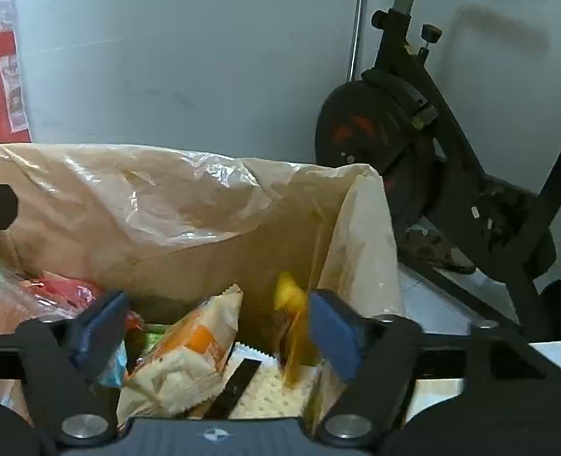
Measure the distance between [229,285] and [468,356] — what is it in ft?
0.702

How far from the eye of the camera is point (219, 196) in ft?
0.861

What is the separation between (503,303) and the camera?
3.876ft

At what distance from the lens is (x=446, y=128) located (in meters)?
1.056

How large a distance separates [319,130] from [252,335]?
1.243 meters

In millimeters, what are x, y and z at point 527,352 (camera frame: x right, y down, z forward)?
(50, 25, 77)

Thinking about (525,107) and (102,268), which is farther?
(525,107)

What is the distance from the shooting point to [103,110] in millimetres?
1059

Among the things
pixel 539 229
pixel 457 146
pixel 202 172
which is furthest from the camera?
pixel 457 146

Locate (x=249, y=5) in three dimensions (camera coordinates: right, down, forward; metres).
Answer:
(-0.077, -0.645, 1.189)

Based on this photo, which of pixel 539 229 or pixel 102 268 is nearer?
pixel 102 268

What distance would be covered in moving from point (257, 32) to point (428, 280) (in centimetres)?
92.0

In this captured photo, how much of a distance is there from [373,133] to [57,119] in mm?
851

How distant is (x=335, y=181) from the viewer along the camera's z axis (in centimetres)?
24.2

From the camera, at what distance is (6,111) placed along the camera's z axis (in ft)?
2.183

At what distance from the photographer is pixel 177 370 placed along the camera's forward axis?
0.595 ft

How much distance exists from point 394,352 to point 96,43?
111.6 centimetres

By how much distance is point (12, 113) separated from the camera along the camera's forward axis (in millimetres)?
680

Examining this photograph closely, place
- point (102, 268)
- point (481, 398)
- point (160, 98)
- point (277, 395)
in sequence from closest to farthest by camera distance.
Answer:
point (481, 398) → point (277, 395) → point (102, 268) → point (160, 98)

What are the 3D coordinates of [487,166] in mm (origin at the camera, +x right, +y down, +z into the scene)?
(630, -170, 1241)

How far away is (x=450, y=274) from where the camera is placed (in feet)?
4.353

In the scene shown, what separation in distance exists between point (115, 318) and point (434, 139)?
1.144m

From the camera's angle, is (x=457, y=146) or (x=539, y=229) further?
(x=457, y=146)
